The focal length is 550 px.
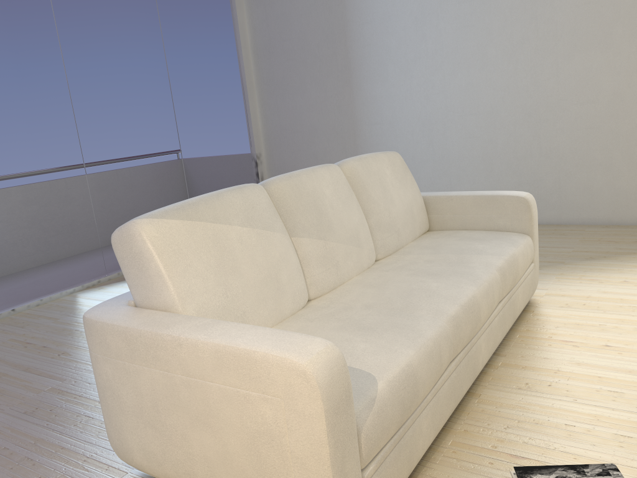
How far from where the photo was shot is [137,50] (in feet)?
15.0

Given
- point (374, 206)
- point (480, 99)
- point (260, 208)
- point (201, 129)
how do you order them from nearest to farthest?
1. point (260, 208)
2. point (374, 206)
3. point (480, 99)
4. point (201, 129)

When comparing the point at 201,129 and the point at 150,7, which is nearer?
the point at 150,7

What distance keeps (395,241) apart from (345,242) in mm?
458

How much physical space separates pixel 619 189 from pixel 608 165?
0.20m

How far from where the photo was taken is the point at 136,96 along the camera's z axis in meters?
4.59

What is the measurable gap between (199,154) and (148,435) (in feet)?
12.9

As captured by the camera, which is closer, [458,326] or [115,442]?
[115,442]

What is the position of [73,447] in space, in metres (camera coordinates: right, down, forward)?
(-0.89, 0.76, 2.01)

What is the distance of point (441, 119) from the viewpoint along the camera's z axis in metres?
4.81

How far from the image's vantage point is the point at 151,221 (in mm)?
1654

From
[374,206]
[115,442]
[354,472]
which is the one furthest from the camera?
[374,206]

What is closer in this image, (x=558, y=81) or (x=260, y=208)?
(x=260, y=208)

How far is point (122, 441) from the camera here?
1.67 meters

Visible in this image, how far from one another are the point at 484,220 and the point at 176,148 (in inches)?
119

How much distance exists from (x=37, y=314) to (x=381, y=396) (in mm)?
3040

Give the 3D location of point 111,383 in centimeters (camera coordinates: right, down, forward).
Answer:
(-61, 43, 163)

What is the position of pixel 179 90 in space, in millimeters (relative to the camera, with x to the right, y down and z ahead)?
(-1254, -1338, 4974)

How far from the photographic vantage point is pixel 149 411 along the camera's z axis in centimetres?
155

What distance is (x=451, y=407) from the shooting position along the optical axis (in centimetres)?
186

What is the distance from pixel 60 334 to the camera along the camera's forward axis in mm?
3237

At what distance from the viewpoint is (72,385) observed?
8.30 ft

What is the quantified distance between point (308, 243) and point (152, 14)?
137 inches
